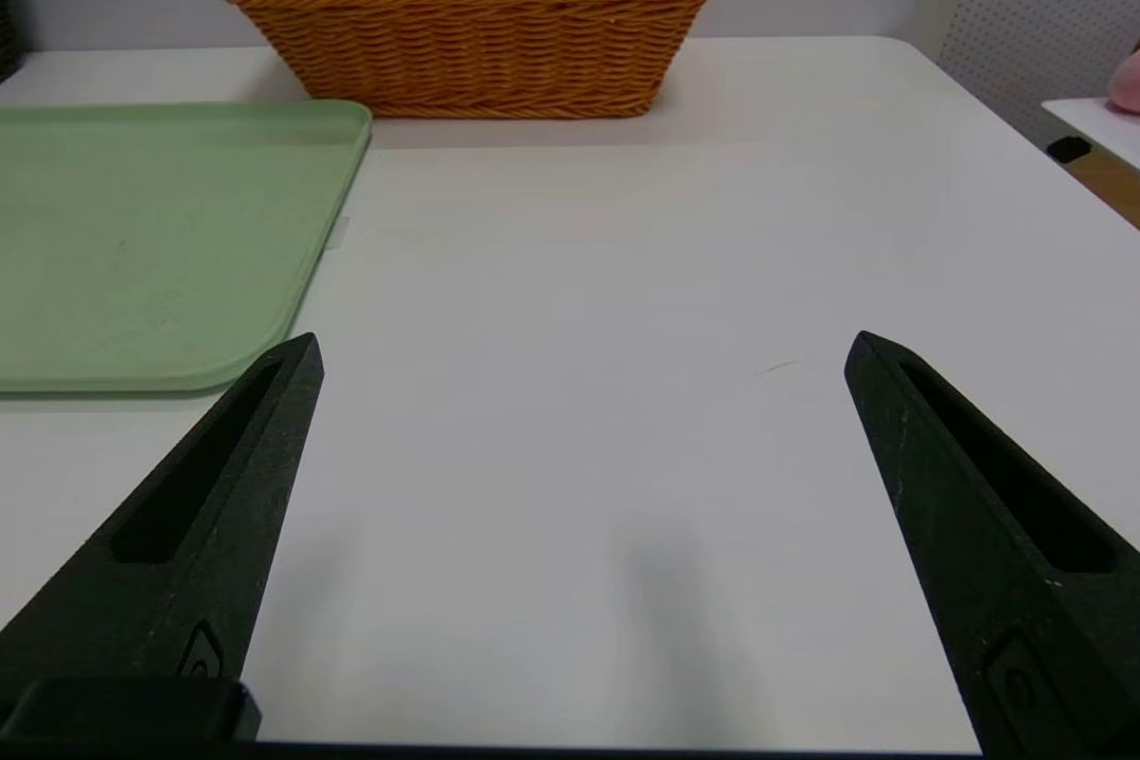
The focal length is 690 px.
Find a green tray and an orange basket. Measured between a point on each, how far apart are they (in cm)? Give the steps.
Green tray: at (82, 244), depth: about 33.8 cm
Orange basket: at (435, 59), depth: about 41.3 cm
Difference in the image plane: about 20.8 cm
Depth difference = 41.3 - 33.8 = 7.5 cm
Total distance = sqrt(difference in the image plane^2 + depth difference^2) = sqrt(20.8^2 + 7.5^2) = 22.1 cm
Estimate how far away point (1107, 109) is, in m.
1.04
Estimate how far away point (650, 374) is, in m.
0.27
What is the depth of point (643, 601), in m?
0.19
